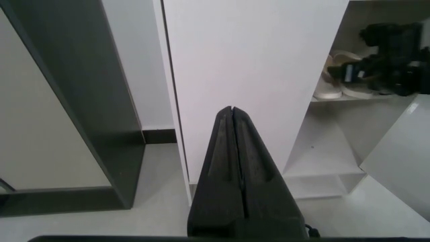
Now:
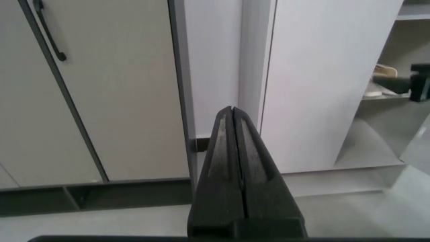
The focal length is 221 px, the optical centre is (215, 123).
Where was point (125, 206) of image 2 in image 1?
[48, 210]
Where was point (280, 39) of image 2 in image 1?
[179, 28]
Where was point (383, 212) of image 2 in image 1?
[336, 222]
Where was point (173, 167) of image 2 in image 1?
[87, 176]
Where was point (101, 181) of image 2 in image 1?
[4, 191]
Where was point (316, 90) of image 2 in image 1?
[245, 95]
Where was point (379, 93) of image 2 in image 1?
[338, 94]
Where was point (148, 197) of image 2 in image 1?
[76, 201]
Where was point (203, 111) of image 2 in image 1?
[145, 102]
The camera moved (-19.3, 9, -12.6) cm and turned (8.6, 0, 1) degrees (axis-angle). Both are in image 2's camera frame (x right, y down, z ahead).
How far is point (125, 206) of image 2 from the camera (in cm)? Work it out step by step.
In image 1: (48, 210)
Lens distortion: small
Without the rotation = (48, 210) rotated by (-8.6, 0, -1) degrees = (37, 254)
Shift in x = 37 − 125 = -88 px
Pixels from centre = 37 − 215 = -178 px
Depth = (focal length × move right − pixels from centre × move ahead) / shift = (221 × (-19.3) − (-178) × (-12.6)) / (-88) = (-4265.3 − 2242.8) / (-88) = -6508.1 / (-88) = 74.0 cm
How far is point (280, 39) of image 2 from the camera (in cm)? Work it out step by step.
In image 1: (179, 28)
Lens distortion: small
Without the rotation = (179, 28) rotated by (-8.6, 0, -1) degrees = (180, 66)
Shift in x = 180 − 280 = -100 px
Pixels from centre = 180 − 215 = -35 px
Depth = (focal length × move right − pixels from centre × move ahead) / shift = (221 × (-19.3) − (-35) × (-12.6)) / (-100) = (-4265.3 − 441) / (-100) = -4706.3 / (-100) = 47.1 cm
